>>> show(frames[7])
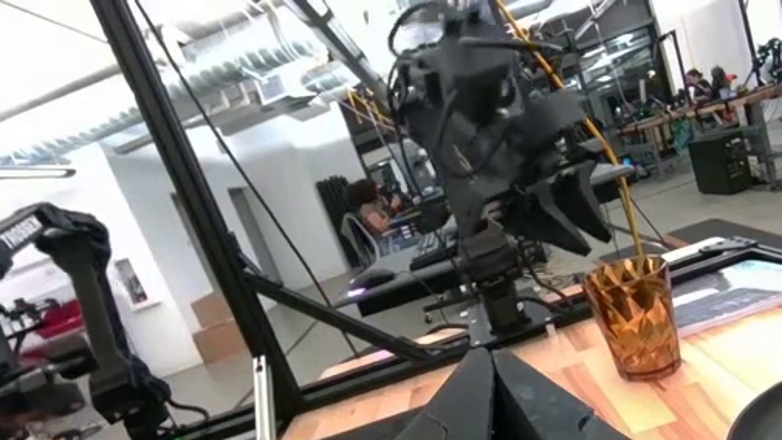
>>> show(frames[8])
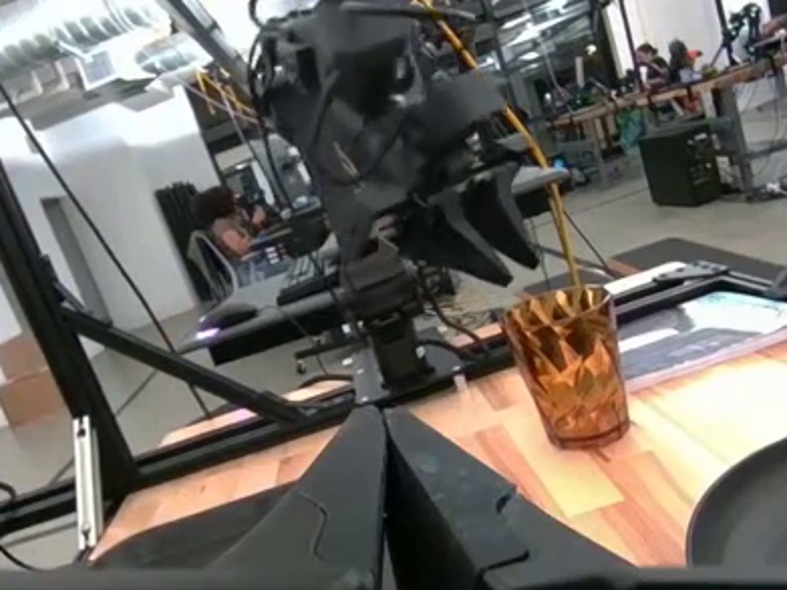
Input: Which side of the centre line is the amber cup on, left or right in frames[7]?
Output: right
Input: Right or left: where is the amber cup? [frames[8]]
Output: right
